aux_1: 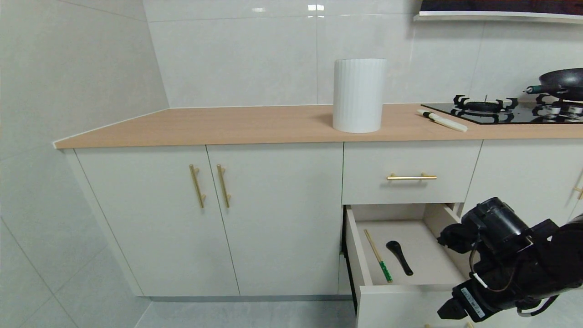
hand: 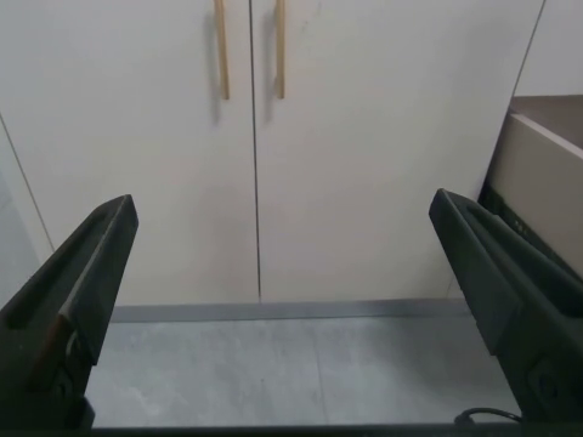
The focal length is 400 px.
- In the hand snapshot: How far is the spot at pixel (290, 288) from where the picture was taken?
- 0.868 m
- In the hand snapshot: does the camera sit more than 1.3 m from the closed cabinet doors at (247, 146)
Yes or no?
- No
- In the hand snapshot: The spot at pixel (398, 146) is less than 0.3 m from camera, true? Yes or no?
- No
